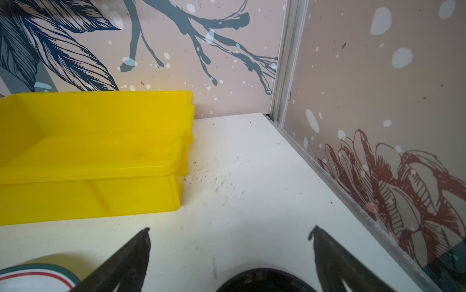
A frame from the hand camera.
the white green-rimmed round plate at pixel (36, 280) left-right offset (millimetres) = 216 left
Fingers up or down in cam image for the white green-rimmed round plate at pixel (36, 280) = down
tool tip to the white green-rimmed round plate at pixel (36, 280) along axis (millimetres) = 35
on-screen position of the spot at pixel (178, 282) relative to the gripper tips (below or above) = below
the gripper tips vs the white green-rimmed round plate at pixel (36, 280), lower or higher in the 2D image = higher
